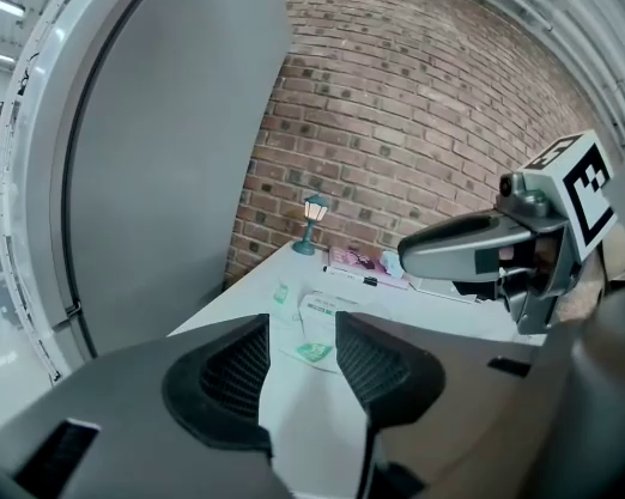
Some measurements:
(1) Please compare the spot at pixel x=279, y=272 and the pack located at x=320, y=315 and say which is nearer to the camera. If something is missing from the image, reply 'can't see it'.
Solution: the pack located at x=320, y=315
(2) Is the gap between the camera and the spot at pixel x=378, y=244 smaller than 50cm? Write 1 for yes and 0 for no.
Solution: 0
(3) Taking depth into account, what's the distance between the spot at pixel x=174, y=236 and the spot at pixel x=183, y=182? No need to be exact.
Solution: 12cm
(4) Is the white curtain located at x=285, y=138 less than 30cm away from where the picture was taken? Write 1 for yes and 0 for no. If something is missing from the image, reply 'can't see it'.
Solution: can't see it
